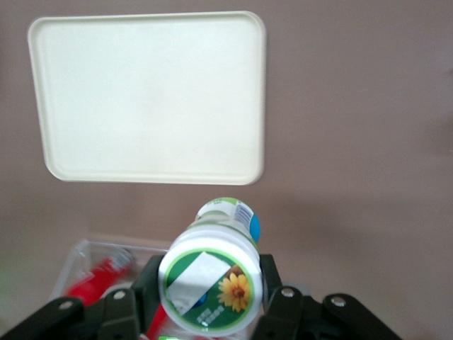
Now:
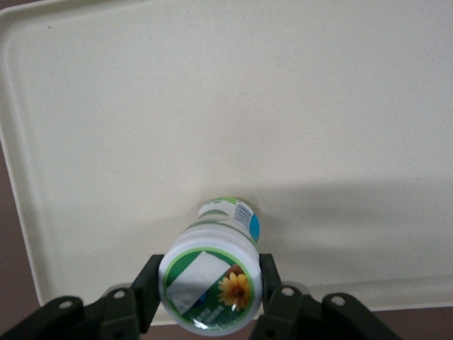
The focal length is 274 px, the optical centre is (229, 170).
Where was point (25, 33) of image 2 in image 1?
[50, 29]
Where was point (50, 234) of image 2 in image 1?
[54, 133]
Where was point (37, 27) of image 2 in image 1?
[56, 27]
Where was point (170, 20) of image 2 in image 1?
[122, 36]
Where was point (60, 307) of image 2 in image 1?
on the gripper
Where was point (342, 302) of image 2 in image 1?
on the gripper
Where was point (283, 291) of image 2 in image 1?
on the gripper
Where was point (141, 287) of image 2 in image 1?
on the gripper
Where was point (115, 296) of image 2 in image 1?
on the gripper
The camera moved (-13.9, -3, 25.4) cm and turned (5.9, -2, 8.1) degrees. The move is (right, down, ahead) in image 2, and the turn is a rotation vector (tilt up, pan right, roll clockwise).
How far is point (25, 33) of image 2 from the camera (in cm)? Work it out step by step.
In image 1: (50, 29)
Lens distortion: small
Without the rotation = (50, 29) rotated by (-5.9, 2, -8.1) degrees = (55, 89)
Disparity in y = 89 − 33 = 56 px
Pixels from centre = 89 − 170 = -81 px
Depth = (focal length × move down − pixels from centre × move ahead) ÷ disparity = (274 × (-3) − (-81) × 25.4) ÷ 56 = (-822 − (-2057.4)) ÷ 56 = 1235.4 ÷ 56 = 22.1 cm
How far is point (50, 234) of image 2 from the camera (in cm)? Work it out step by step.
In image 1: (54, 133)
Lens distortion: small
Without the rotation = (54, 133) rotated by (-5.9, 2, -8.1) degrees = (66, 185)
Disparity in y = 185 − 234 = -49 px
Pixels from centre = 185 − 170 = 15 px
Depth = (focal length × move down − pixels from centre × move ahead) ÷ disparity = (274 × (-3) − 15 × 25.4) ÷ (-49) = (-822 − 381) ÷ (-49) = -1203 ÷ (-49) = 24.6 cm
